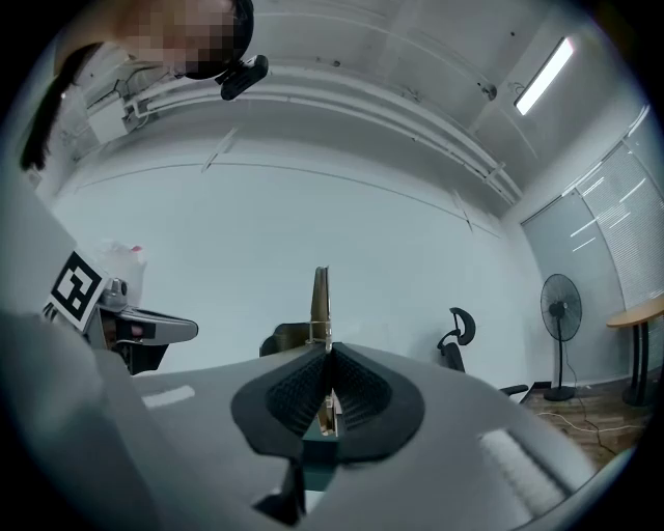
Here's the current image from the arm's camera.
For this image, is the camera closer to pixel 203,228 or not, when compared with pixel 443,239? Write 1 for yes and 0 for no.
1
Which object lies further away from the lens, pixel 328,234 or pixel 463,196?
pixel 463,196
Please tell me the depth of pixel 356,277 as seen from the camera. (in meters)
0.828
